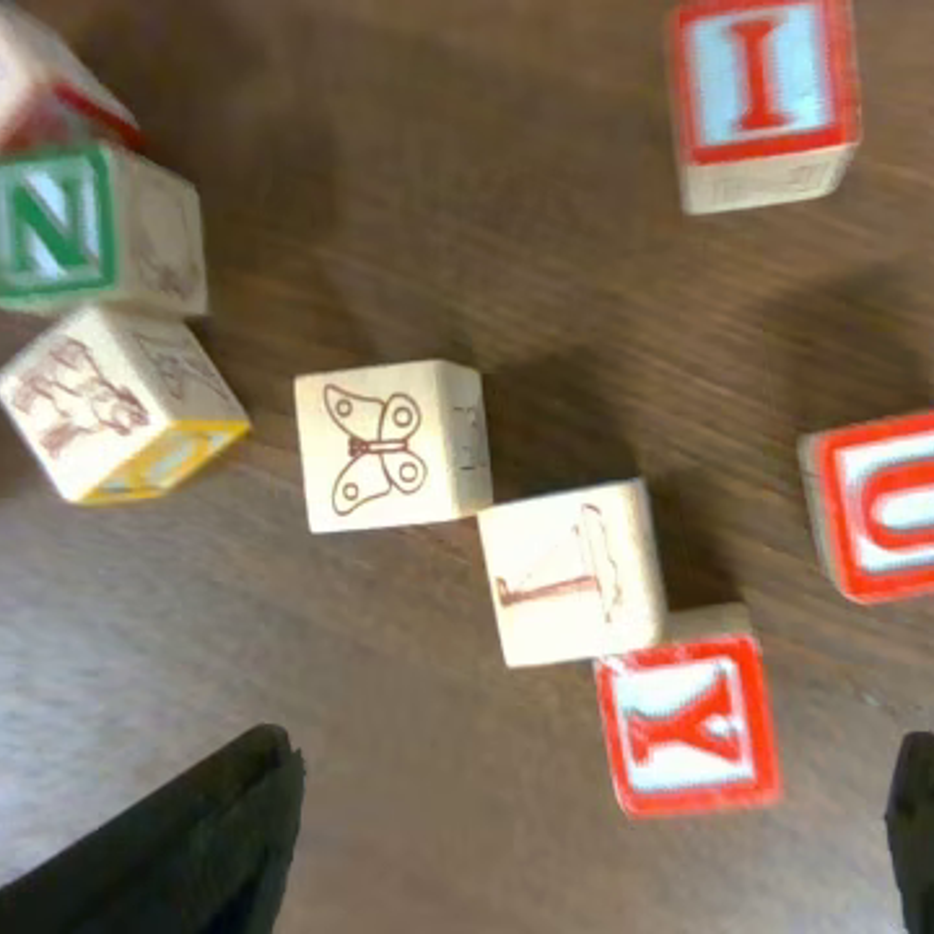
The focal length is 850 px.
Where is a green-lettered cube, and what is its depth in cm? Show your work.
Position in the image: (92, 211)
Endpoints: (94, 143), (94, 299)
Size in pixels = 299 - 143 = 156 px
True size ≈ 3.1 cm
Depth = focal length × true size / size in pixels = 850 × 3.1 / 156 = 16.9 cm
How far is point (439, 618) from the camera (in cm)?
19.2
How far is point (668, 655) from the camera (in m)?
0.154
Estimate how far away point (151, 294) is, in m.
0.176
